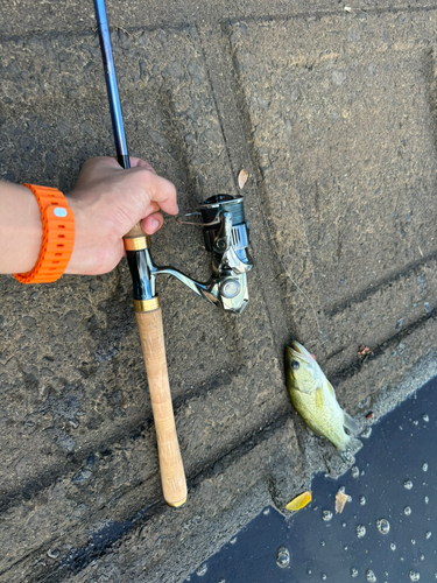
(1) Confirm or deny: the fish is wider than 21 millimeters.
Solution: Yes
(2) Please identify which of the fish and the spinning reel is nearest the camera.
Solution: spinning reel
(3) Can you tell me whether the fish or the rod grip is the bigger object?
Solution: rod grip
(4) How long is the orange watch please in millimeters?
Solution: 67
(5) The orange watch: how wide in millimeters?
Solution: 23
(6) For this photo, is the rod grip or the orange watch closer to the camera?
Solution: orange watch
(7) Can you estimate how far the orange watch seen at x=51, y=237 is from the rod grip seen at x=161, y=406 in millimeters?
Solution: 172
